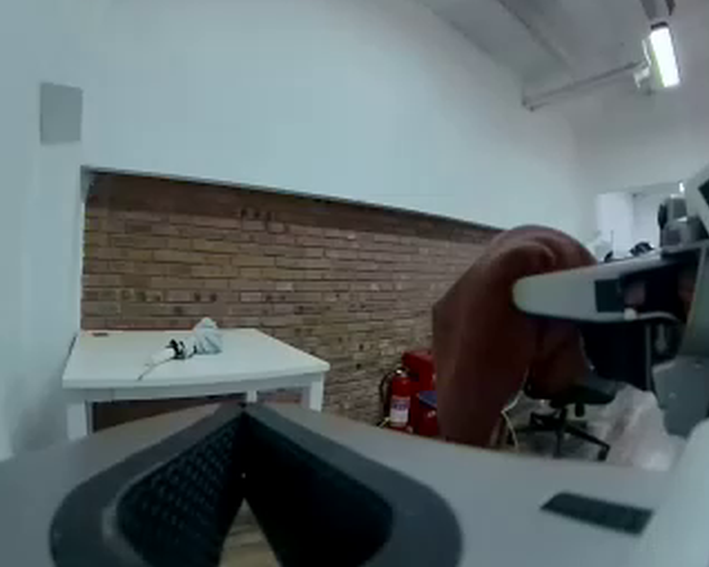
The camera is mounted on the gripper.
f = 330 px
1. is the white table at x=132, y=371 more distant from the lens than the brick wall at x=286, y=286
No.
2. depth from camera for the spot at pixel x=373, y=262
2.13 m.
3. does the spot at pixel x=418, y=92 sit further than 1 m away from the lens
Yes.
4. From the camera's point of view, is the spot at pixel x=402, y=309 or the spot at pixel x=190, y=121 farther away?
The spot at pixel x=402, y=309.
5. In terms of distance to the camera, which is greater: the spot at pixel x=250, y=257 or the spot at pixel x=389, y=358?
The spot at pixel x=389, y=358.
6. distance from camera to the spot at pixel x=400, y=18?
2.12 m.
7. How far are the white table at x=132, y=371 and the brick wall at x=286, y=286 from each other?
1.01 m.
